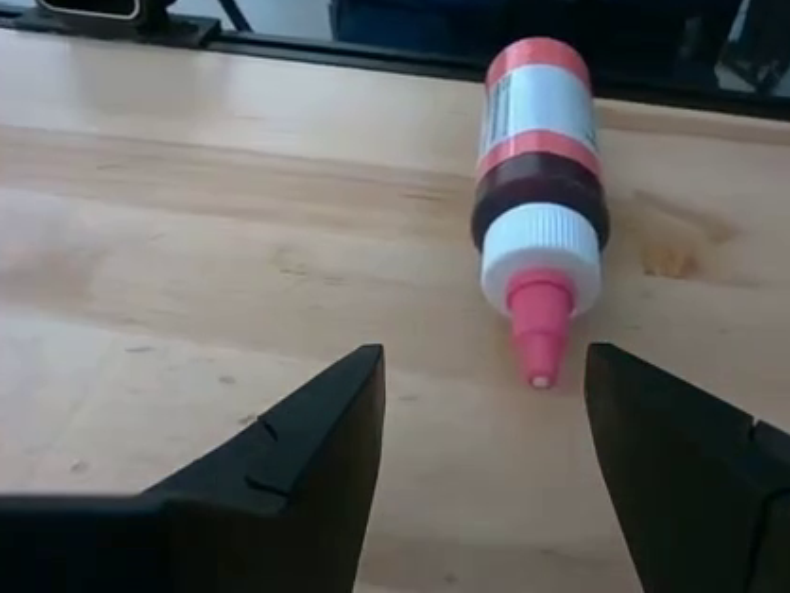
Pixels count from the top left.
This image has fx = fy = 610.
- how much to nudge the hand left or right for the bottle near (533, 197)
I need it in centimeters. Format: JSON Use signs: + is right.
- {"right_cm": 1.3}
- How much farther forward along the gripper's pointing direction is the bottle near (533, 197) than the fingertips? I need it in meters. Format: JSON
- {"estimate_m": 0.043}
